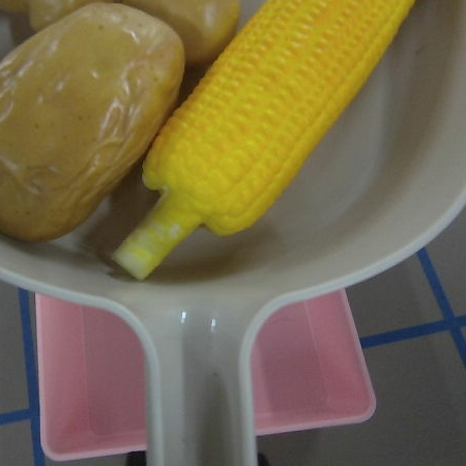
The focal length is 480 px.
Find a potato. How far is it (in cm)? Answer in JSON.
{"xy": [74, 106], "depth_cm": 15.6}
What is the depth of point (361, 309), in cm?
46.0
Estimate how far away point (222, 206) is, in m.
0.161
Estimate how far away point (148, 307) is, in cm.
14.2
